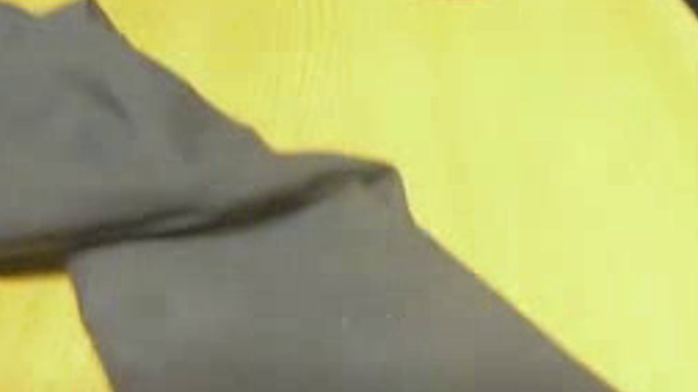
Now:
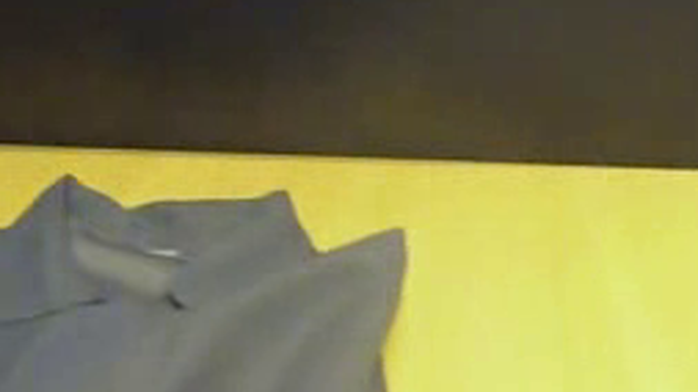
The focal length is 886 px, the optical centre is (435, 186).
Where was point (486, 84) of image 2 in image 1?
out of view
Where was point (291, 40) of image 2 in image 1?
out of view
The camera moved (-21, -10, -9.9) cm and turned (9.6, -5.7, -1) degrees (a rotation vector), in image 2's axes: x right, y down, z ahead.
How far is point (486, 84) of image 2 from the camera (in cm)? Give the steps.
In image 1: out of view, so can't triangulate
Estimated depth ≈ 66.6 cm
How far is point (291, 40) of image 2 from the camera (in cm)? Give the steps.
In image 1: out of view, so can't triangulate
Estimated depth ≈ 63.7 cm
